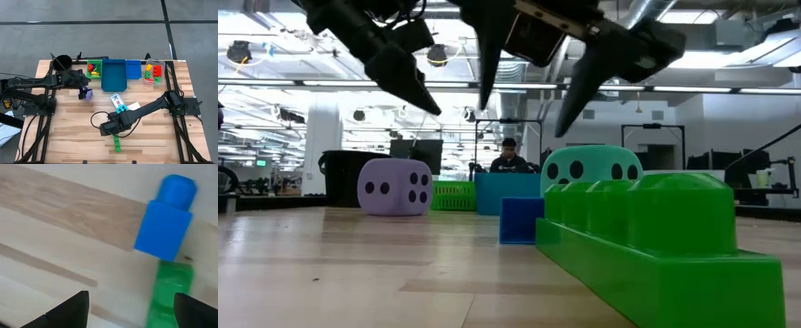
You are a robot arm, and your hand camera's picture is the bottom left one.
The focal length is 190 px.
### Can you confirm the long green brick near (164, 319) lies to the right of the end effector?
Yes

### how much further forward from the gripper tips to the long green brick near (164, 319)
About 3.5 cm along the axis.

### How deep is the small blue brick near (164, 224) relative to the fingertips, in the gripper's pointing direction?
Still 4.2 cm.

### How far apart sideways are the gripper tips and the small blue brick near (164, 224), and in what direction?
Close to 2.5 cm to the right.

